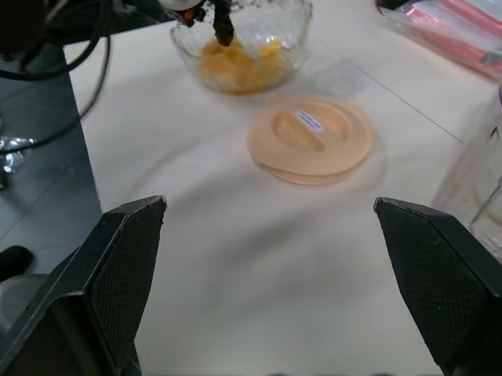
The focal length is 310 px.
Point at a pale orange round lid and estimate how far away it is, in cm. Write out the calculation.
Position in the image: (309, 140)
Edge pixels: (248, 136), (371, 144)
Size in the image = sqrt((371 - 248)^2 + (144 - 136)^2) = 123 px
Real size: about 12.7 cm
Distance from the camera = focal length * real size / size in the image = 310 * 12.7 / 123 = 32.0 cm
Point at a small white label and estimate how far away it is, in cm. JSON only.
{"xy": [312, 124], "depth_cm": 32.8}
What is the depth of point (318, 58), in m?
0.464
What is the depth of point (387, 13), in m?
0.508
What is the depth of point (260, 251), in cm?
25.9
